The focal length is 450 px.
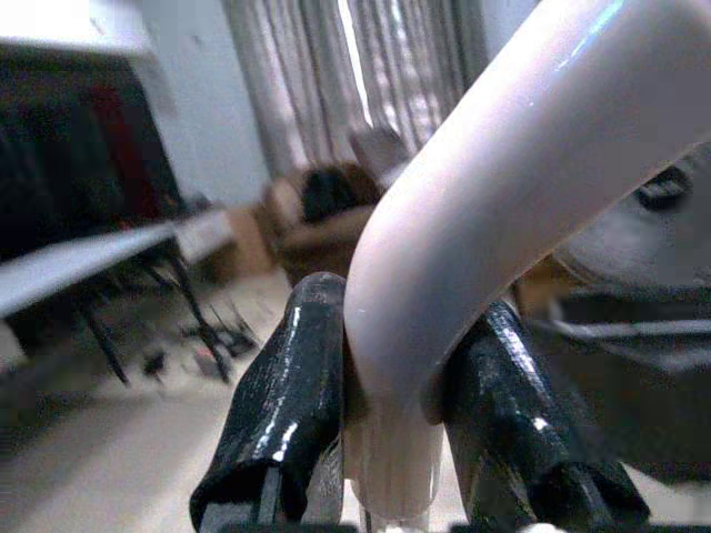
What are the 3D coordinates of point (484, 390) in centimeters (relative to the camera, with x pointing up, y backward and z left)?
(-1.7, -6.2, -1.8)

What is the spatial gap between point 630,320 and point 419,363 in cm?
102.0

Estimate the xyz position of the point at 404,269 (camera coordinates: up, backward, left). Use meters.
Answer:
(-0.001, -0.064, -0.007)

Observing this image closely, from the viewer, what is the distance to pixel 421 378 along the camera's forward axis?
0.07 metres

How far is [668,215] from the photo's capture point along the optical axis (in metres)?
0.85

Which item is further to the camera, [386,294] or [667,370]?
[667,370]

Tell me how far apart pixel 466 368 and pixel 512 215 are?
2.4cm

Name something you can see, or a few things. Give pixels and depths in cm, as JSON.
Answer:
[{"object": "long dustpan handle", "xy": [467, 211], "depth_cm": 6.0}]

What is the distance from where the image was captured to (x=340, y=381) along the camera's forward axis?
0.205 feet

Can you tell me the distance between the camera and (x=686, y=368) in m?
0.83

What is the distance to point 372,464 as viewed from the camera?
0.269 ft

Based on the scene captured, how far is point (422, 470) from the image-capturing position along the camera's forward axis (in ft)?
0.30

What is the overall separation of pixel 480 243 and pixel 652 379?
978mm

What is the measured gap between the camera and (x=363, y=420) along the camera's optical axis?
7.3cm

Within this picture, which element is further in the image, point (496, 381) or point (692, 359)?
point (692, 359)

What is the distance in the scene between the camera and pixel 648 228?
86.6cm
